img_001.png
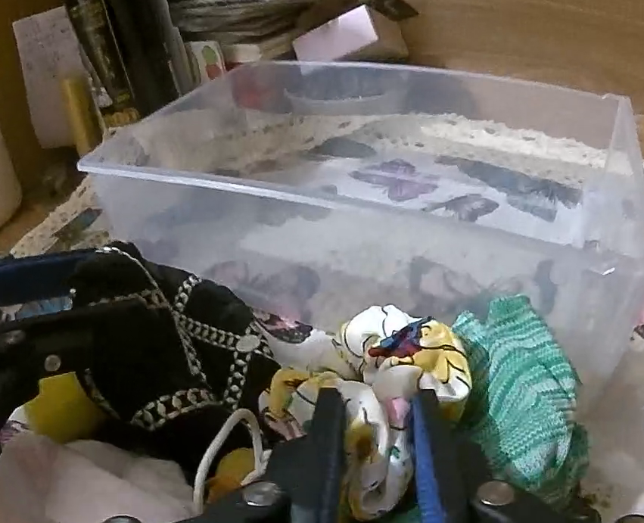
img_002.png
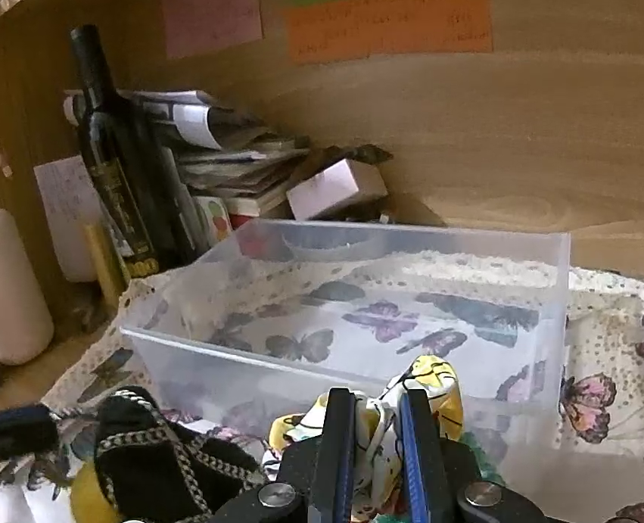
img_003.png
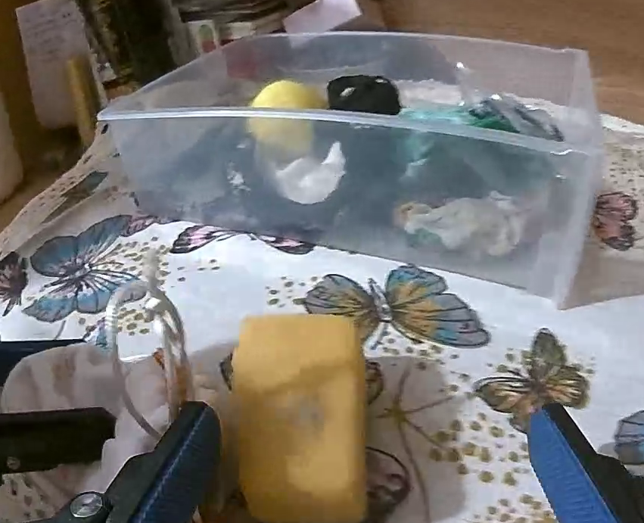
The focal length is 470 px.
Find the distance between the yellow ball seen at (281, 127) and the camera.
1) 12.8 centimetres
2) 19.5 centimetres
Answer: 2)
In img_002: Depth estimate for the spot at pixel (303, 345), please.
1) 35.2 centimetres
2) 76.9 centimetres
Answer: 1)
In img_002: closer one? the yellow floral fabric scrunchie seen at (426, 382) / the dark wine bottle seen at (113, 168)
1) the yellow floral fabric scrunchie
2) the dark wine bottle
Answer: 1)
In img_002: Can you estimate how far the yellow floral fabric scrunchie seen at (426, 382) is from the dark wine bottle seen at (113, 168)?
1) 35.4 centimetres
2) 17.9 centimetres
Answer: 1)
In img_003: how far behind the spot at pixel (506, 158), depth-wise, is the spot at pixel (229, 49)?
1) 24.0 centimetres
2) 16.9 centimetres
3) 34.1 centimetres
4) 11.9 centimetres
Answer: 2)
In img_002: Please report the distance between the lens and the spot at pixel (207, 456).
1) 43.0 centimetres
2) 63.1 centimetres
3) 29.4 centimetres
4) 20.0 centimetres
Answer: 4)
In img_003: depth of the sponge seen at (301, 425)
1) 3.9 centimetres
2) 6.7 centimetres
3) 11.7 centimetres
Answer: 3)
